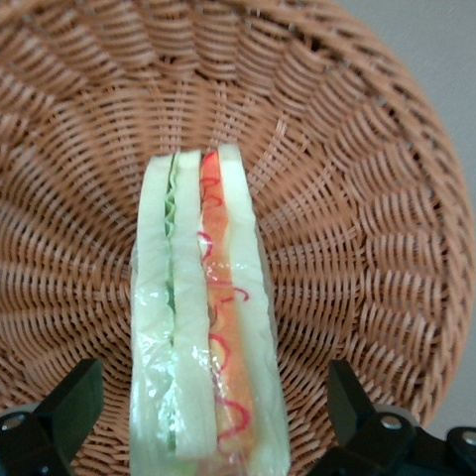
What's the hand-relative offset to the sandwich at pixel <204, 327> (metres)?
left: 0.002 meters; up: 0.028 meters; back: 0.027 meters

